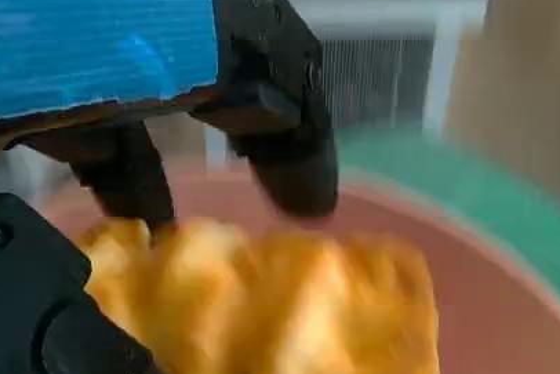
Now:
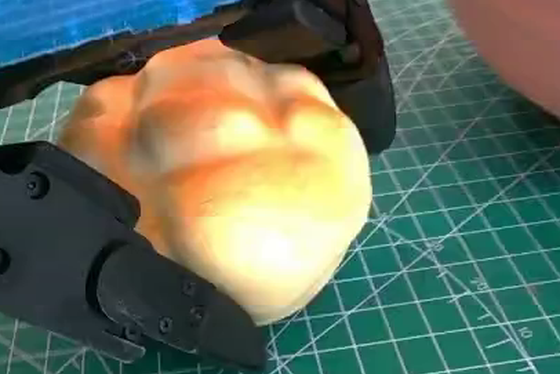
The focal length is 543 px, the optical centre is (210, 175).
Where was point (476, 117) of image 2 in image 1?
out of view
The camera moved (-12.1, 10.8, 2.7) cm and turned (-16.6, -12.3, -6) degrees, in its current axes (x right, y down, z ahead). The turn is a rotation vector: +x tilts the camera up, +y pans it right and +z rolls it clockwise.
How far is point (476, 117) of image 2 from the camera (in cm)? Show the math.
Same point in image 1: out of view, so can't triangulate
Estimated depth ≈ 18.0 cm
